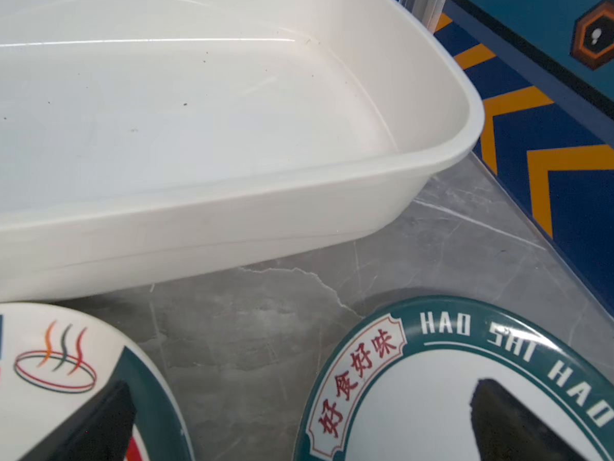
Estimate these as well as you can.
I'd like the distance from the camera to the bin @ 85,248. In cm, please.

It's 15.2 centimetres away.

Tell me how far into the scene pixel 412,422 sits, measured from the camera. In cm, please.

Estimated at 18.4 centimetres.

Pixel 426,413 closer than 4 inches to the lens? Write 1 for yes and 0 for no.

0

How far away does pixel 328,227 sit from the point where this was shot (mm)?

Depth: 205 millimetres.

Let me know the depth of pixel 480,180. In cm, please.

That's 30.3 centimetres.

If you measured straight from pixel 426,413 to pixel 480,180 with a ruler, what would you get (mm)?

They're about 195 millimetres apart.

